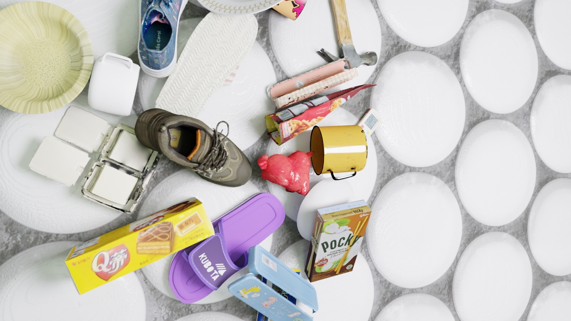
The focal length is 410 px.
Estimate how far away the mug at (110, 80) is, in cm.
69.2
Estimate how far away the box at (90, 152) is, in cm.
71.6
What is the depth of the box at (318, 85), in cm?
83.5
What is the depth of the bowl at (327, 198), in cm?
83.7
